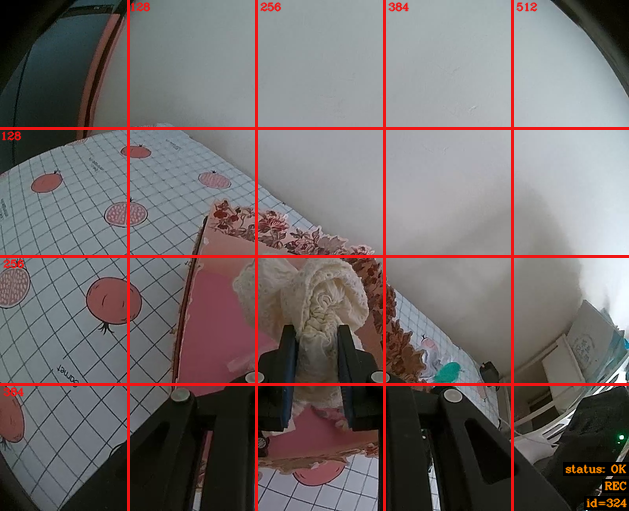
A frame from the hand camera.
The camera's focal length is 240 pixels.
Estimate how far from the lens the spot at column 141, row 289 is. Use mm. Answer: 230 mm
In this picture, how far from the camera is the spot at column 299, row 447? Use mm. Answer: 210 mm
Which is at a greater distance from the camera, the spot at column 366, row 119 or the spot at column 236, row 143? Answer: The spot at column 236, row 143
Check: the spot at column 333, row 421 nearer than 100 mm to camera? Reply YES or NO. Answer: NO
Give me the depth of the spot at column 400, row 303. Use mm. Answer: 519 mm
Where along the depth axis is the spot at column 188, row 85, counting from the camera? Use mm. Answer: 457 mm
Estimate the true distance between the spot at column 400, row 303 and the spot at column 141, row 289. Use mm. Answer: 494 mm
